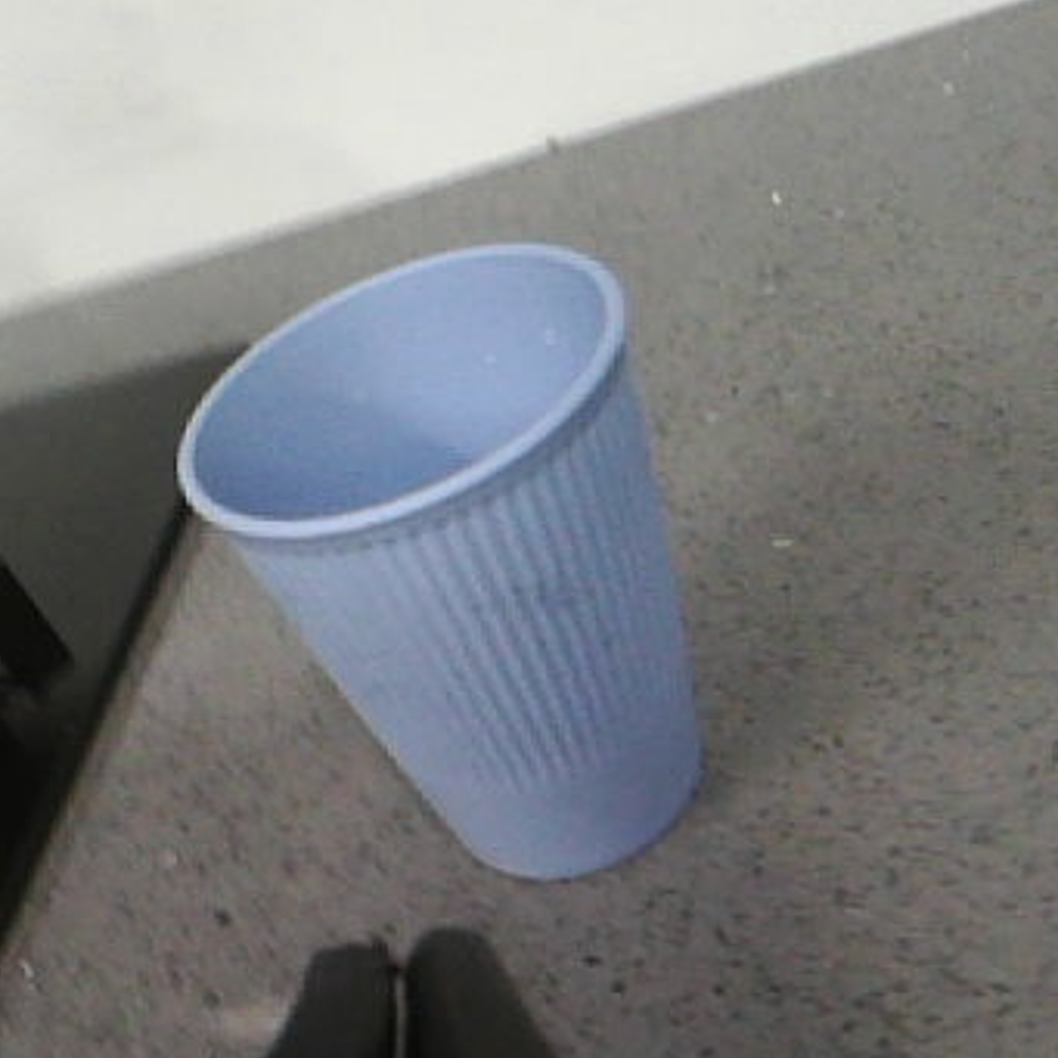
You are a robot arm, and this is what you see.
Length of the light blue ribbed cup (longest side)? Measure in inches.
Around 4.6 inches.
is the light blue ribbed cup thinner than 6 inches across
Yes.
